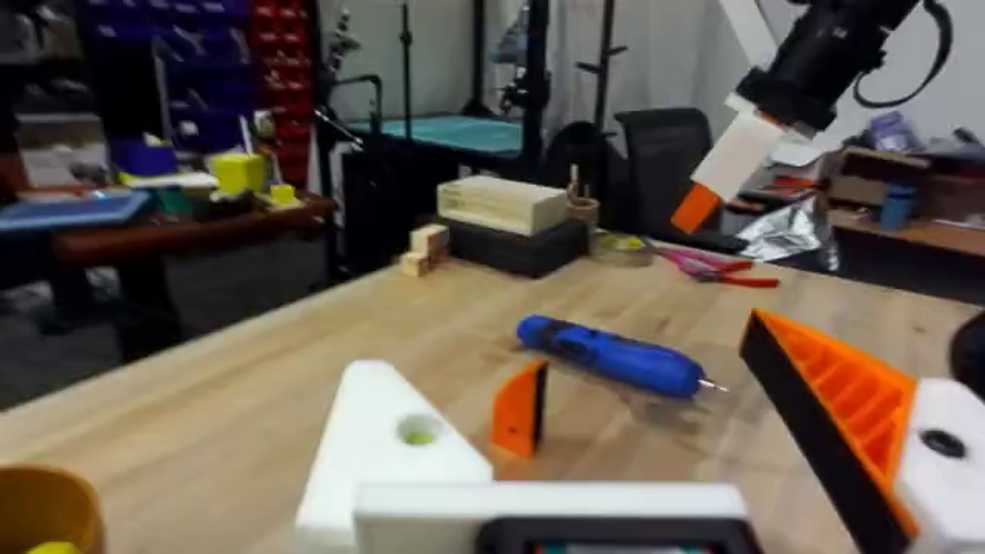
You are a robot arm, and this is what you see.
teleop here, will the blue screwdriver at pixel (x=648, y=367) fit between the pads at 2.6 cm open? Nope.
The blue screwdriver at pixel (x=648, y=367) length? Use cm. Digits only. 22.7
